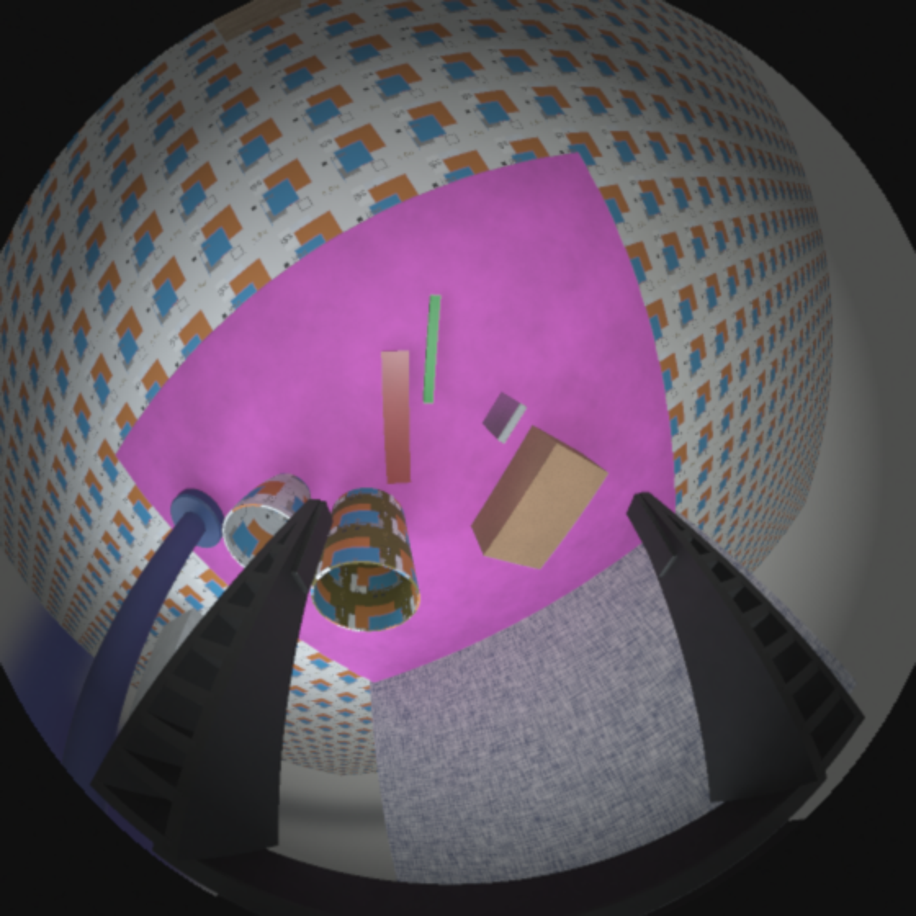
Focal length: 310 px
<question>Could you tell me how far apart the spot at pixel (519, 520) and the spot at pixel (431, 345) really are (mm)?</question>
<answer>219 millimetres</answer>
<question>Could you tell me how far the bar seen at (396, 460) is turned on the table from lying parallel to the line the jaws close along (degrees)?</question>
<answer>88 degrees</answer>
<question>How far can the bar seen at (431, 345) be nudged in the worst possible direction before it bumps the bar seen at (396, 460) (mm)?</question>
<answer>15 millimetres</answer>
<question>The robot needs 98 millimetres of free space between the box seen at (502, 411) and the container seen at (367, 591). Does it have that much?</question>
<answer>yes</answer>
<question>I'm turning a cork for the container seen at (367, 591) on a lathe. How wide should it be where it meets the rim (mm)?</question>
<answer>101 millimetres</answer>
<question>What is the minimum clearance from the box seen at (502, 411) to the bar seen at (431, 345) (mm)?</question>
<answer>66 millimetres</answer>
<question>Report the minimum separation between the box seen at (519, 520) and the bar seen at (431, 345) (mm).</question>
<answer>127 millimetres</answer>
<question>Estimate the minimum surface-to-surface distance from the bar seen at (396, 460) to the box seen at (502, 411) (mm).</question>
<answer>85 millimetres</answer>
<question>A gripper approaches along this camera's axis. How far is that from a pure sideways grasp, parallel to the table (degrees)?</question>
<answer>63 degrees</answer>
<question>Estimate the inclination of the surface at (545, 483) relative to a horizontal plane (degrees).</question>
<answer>1 degree</answer>
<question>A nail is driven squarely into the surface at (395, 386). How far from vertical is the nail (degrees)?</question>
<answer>0 degrees</answer>
